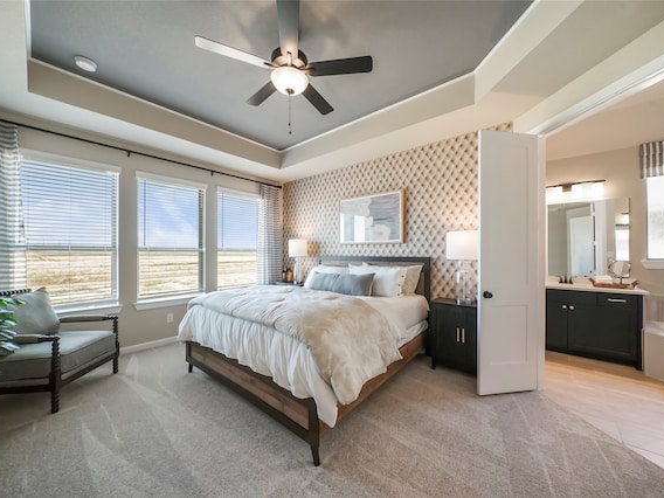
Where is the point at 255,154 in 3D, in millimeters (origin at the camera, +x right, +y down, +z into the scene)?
(-1252, -1560, 4369)

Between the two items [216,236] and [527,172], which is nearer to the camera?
[527,172]

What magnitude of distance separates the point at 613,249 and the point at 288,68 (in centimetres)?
459

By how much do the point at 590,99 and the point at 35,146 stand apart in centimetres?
552

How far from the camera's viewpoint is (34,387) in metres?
2.29

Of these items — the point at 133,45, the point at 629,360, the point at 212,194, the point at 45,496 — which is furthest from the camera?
the point at 212,194

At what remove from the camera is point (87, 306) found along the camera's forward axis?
134 inches

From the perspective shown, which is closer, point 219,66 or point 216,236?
point 219,66

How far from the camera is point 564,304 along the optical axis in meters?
3.29

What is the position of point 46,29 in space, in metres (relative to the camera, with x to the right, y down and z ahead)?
(-2.28, -1.76, 2.19)

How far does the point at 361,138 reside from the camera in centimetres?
349

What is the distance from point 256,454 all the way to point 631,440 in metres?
2.66

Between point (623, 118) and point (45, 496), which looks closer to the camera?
point (45, 496)

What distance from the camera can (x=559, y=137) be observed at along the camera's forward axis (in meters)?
3.11

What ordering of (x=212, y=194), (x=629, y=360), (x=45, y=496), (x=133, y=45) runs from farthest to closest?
1. (x=212, y=194)
2. (x=629, y=360)
3. (x=133, y=45)
4. (x=45, y=496)

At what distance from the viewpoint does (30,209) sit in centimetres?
309

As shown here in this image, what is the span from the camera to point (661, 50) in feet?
5.07

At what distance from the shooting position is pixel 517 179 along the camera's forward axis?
8.13ft

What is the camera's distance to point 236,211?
492 cm

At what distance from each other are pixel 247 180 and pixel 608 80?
4838 millimetres

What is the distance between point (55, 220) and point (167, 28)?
8.72ft

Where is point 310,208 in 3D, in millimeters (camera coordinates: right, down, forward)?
(-405, -793, 5141)

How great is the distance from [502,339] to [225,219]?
4.47 metres
